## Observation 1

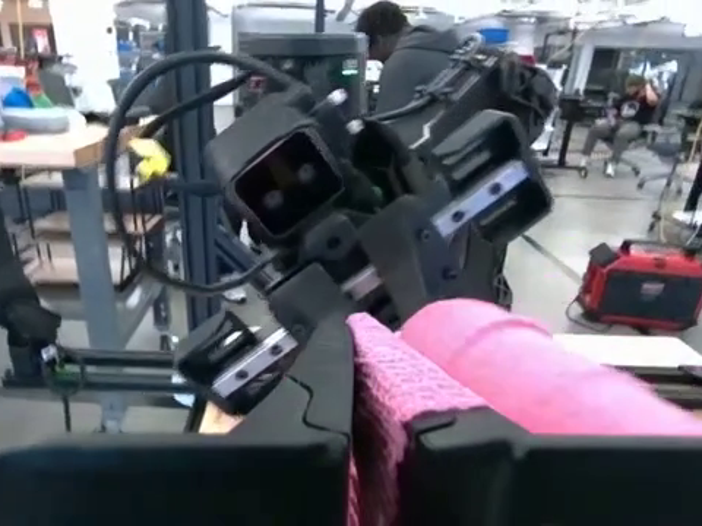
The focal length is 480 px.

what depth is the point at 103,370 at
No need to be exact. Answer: ~64 centimetres.
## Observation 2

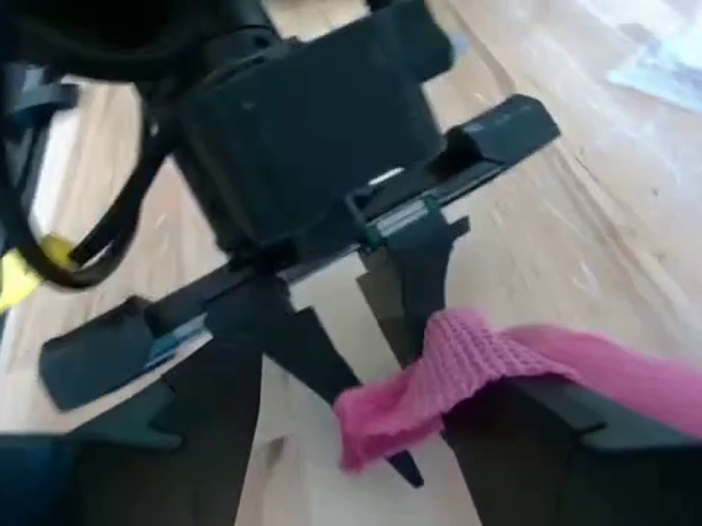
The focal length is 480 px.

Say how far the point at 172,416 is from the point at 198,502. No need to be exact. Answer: ~1 centimetre.
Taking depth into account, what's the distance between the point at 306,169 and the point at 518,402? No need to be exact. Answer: ~6 centimetres.
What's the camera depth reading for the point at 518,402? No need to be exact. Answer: ~7 centimetres.
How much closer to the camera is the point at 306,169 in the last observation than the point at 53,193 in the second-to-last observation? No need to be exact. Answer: 159 centimetres.
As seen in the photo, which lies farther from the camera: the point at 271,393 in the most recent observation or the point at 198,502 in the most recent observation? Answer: The point at 271,393 in the most recent observation.
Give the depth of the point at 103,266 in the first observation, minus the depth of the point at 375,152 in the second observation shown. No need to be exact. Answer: 117 centimetres.
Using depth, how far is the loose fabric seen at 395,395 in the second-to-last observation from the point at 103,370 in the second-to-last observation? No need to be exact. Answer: ~69 centimetres.
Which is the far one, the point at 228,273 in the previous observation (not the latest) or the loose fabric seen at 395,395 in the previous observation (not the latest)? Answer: The point at 228,273 in the previous observation (not the latest).
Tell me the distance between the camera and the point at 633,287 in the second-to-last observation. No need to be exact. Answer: ~254 centimetres.
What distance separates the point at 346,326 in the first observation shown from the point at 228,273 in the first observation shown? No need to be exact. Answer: ~51 centimetres.
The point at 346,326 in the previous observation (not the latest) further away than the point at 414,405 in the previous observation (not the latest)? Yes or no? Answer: Yes.
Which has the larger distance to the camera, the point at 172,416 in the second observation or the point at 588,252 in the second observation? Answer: The point at 588,252 in the second observation.
